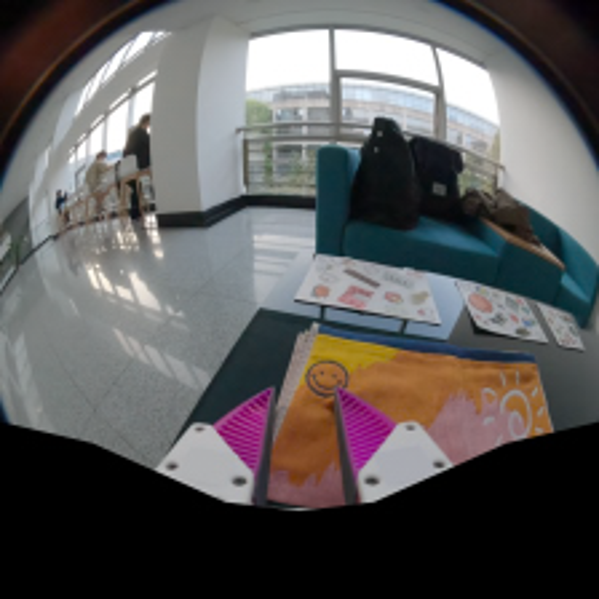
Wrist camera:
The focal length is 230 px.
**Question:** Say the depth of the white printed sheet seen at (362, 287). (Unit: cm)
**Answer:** around 36cm

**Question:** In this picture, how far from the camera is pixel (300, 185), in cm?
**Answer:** around 261cm

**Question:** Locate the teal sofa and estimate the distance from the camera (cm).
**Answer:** (469, 236), 74cm

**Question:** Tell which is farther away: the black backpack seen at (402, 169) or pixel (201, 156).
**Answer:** pixel (201, 156)

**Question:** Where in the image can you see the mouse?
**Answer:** not in this picture

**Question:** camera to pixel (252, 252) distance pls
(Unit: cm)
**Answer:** around 166cm

